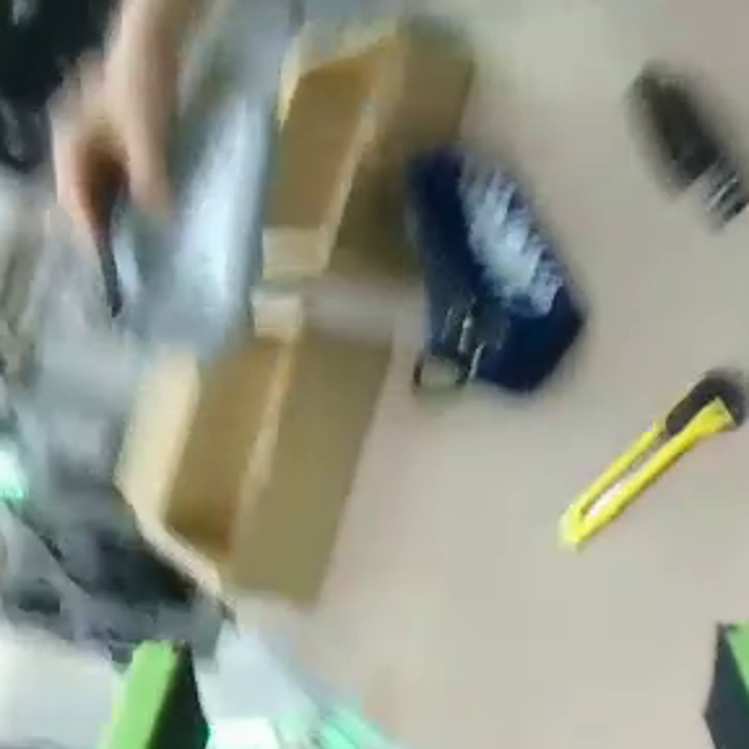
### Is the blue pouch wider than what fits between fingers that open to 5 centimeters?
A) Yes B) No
A

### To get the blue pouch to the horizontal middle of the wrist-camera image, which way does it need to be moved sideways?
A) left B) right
A

